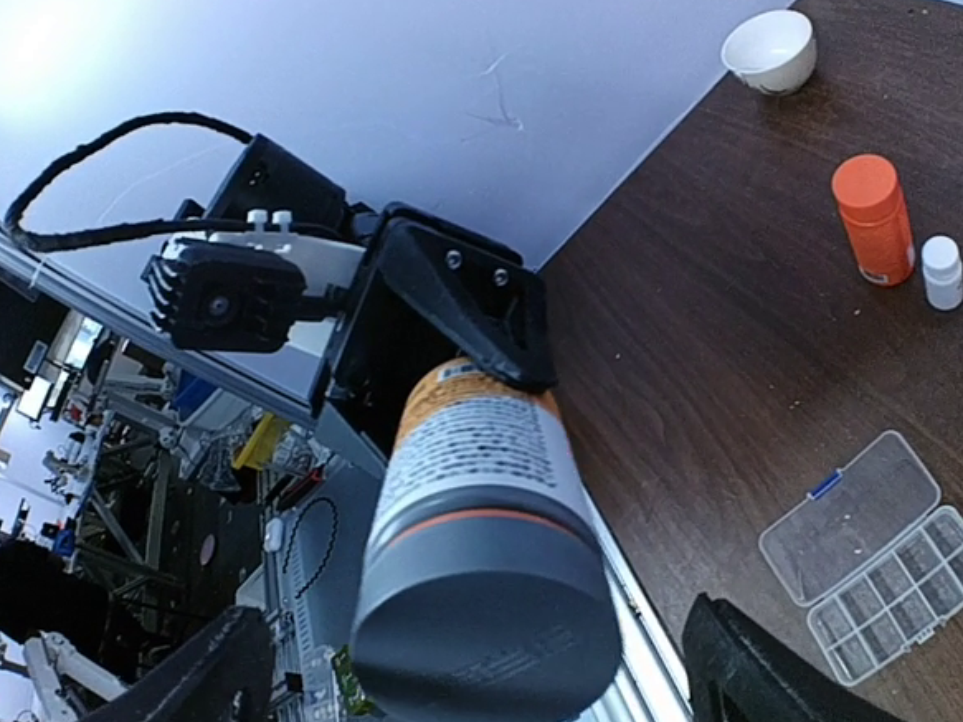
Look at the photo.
The along-axis distance from the fingertips to the small white bottle located at [944, 270] works out to 0.231 metres.
The left/right gap between the gripper fingers and the orange-capped bottle located at [866, 187] measures 0.278 metres right.
To point right at the small white bottle located at [944, 270], I need to shift 0.336 metres right and 0.014 metres up.
The approach depth from the fingertips to the orange-capped bottle located at [866, 187] is about 0.272 metres.
